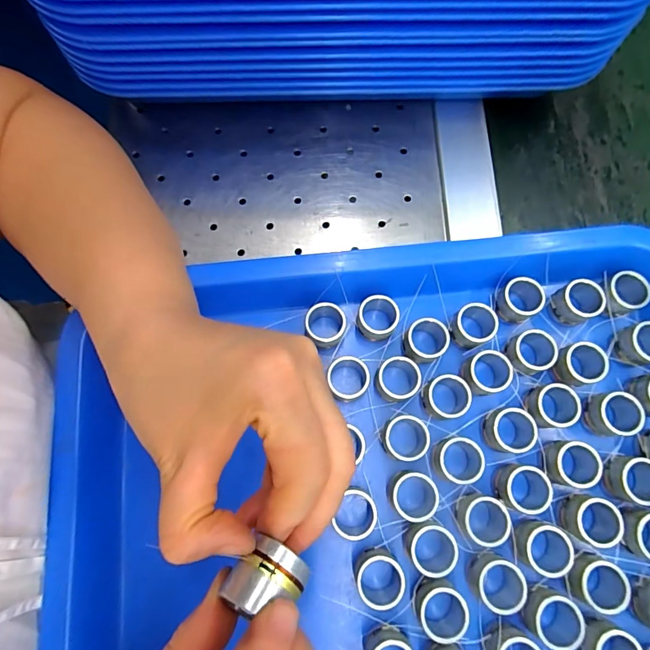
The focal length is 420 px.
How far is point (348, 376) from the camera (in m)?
0.244
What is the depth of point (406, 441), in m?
0.235
